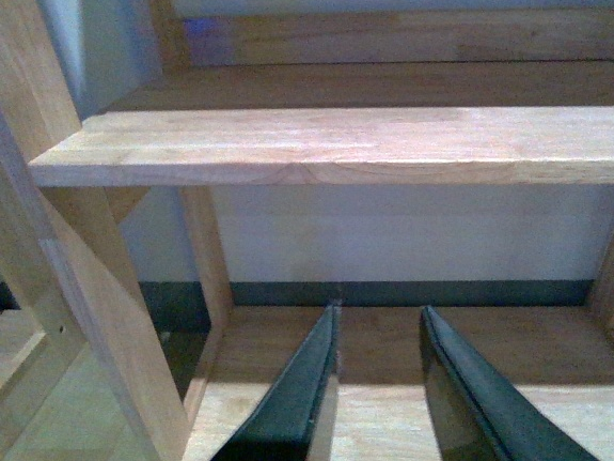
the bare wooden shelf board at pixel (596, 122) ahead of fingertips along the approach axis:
9.7 inches
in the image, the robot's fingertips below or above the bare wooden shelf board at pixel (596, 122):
Below
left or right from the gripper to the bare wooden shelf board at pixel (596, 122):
Right
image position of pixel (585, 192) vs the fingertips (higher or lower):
Higher
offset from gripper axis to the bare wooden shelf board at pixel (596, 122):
7.4 inches to the right and 1.0 inches down
